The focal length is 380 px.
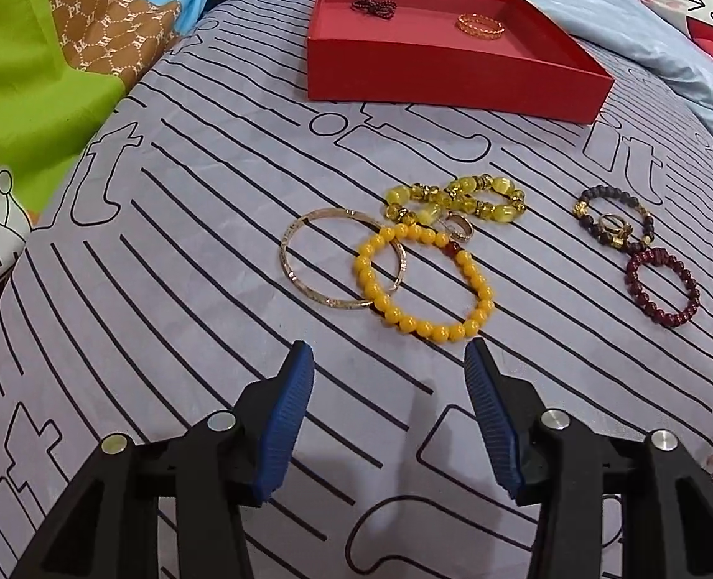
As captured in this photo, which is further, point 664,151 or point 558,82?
point 664,151

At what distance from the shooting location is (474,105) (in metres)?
0.251

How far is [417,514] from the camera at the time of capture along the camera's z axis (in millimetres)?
129

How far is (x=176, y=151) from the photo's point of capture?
0.704 ft

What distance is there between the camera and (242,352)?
15.9cm

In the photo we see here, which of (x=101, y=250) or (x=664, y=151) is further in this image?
(x=664, y=151)

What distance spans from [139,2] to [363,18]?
0.868 feet

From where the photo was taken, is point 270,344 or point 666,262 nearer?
point 270,344

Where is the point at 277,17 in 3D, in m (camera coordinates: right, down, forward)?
(-0.093, -0.291, 0.333)

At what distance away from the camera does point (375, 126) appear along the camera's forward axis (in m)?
0.236

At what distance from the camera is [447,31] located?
336 millimetres

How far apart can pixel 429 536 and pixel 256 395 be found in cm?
9.1

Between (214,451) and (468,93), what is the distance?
10.56 inches

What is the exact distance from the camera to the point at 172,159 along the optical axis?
0.211 metres

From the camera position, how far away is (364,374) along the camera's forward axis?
6.21 inches

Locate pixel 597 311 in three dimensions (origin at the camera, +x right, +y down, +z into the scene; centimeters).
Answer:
(12.9, 1.5, 17.7)

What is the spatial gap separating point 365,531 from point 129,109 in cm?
31.0
